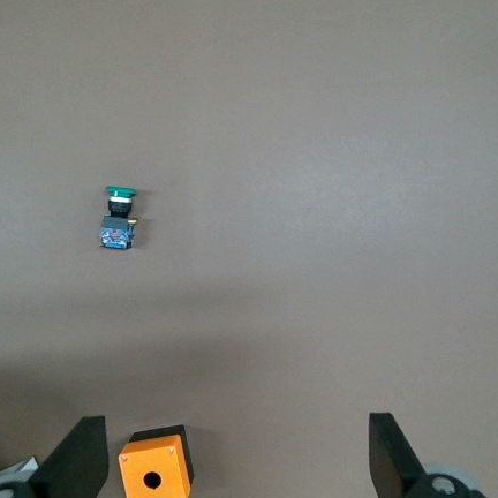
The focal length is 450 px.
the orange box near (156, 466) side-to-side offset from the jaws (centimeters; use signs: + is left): 12
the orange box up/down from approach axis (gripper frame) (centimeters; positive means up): -24
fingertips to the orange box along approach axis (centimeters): 36
